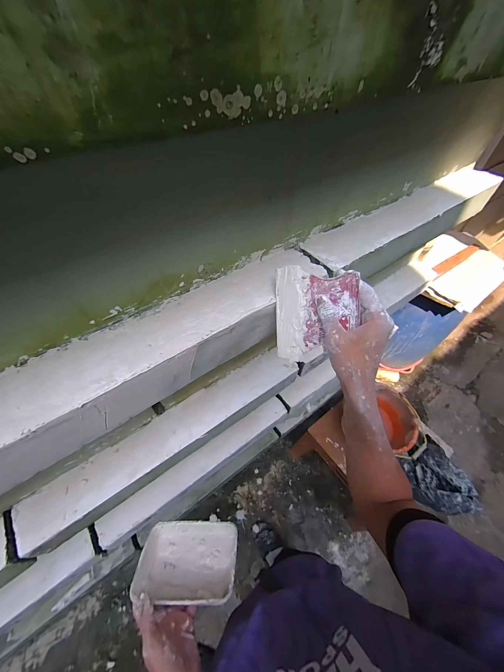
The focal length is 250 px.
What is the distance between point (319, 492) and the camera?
1333 millimetres

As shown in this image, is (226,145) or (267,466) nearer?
(226,145)

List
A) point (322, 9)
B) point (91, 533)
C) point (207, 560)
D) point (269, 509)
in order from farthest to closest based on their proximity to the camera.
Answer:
point (269, 509)
point (91, 533)
point (207, 560)
point (322, 9)

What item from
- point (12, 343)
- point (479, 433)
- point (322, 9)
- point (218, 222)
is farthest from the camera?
point (479, 433)

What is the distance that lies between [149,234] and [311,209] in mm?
254

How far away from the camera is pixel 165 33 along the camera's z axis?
11.3 centimetres

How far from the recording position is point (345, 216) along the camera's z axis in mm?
457

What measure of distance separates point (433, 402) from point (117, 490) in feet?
6.404

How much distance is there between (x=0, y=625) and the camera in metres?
0.523

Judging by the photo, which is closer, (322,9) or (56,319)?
(322,9)

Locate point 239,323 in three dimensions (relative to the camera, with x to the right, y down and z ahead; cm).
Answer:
(-1.6, -1.6, 32.6)

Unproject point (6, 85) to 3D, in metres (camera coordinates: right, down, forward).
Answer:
(-0.097, -0.099, 0.098)

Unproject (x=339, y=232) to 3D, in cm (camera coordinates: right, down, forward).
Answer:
(16.1, -18.9, 45.3)

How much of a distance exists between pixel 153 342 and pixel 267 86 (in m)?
0.254

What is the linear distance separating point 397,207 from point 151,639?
2.713ft

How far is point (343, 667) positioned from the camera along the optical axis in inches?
10.12

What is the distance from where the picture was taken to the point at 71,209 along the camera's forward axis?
0.219 meters

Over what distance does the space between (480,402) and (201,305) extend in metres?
2.256

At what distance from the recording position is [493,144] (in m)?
0.638

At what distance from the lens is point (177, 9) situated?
0.362 ft

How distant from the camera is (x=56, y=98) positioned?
0.353 feet

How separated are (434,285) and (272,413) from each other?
997mm

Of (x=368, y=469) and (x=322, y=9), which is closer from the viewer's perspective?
(x=322, y=9)
